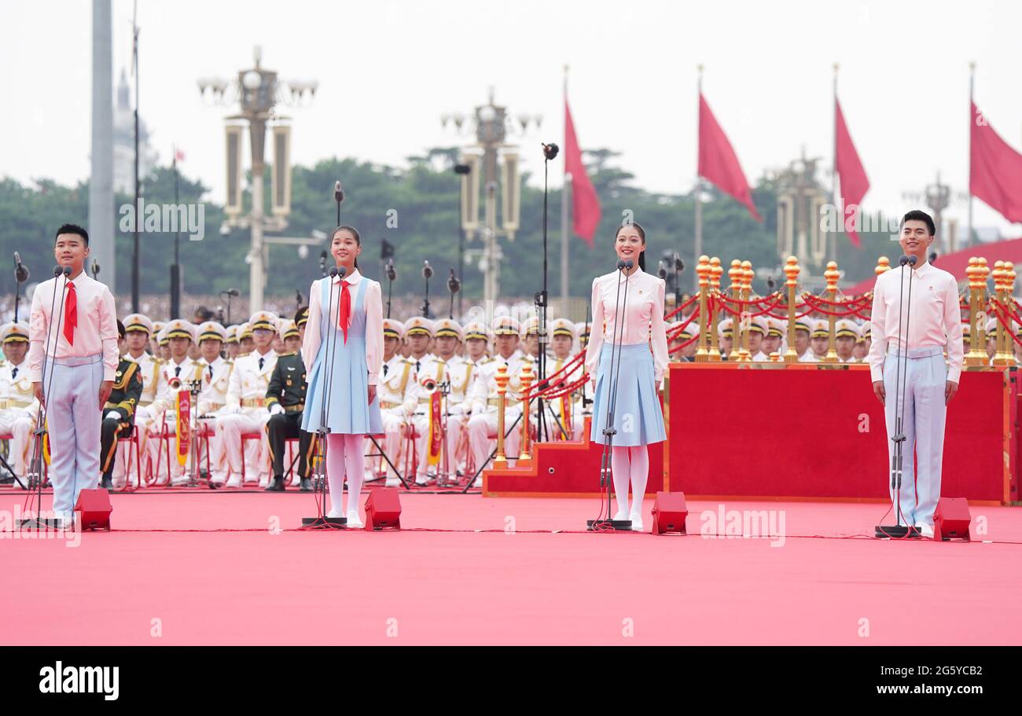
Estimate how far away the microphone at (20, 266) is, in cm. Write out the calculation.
Edge pixels: (17, 252), (19, 283)
Real size across the line of sight: about 26.5 cm
Apparent size = sqrt((19 - 17)^2 + (283 - 252)^2) = 31 px
Focal length: about 1640 px
Distance = focal length * real size / apparent size = 1640 * 26.5 / 31 = 1401.9 cm
